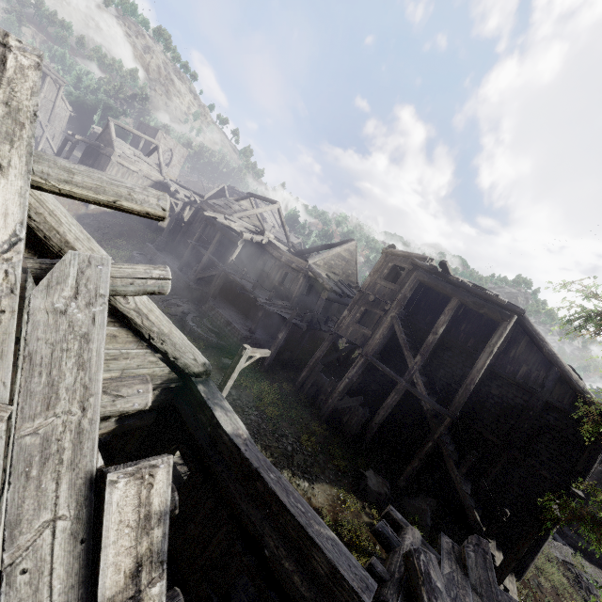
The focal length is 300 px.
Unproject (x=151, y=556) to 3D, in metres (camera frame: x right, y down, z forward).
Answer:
(-0.91, 1.56, 1.84)

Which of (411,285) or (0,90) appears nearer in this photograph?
(0,90)

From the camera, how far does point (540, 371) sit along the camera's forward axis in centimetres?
1401

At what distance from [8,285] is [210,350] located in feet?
55.2

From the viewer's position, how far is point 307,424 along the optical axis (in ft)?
50.1

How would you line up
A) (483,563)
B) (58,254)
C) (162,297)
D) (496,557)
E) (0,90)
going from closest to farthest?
(0,90), (58,254), (483,563), (496,557), (162,297)

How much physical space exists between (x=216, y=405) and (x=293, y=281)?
15920 mm

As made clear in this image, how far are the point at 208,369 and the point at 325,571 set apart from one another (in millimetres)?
3403

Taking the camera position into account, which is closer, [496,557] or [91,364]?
[91,364]

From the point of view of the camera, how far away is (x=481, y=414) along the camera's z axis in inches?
580

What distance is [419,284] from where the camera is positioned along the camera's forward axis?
55.5 feet

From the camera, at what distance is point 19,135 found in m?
1.74

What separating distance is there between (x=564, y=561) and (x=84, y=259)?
87.8 ft

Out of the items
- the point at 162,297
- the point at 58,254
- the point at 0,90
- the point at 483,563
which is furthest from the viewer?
the point at 162,297

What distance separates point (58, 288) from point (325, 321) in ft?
63.3

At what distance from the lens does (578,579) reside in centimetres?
1593

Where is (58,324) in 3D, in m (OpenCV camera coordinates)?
(-1.38, 0.14, 1.72)

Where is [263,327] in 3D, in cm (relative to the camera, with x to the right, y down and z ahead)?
(-263, 190, 2134)

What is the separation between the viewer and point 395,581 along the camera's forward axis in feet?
13.0

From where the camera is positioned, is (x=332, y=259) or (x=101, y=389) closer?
(x=101, y=389)

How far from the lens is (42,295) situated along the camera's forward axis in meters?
1.68

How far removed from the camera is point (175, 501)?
2090 millimetres

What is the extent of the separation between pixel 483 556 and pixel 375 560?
287cm
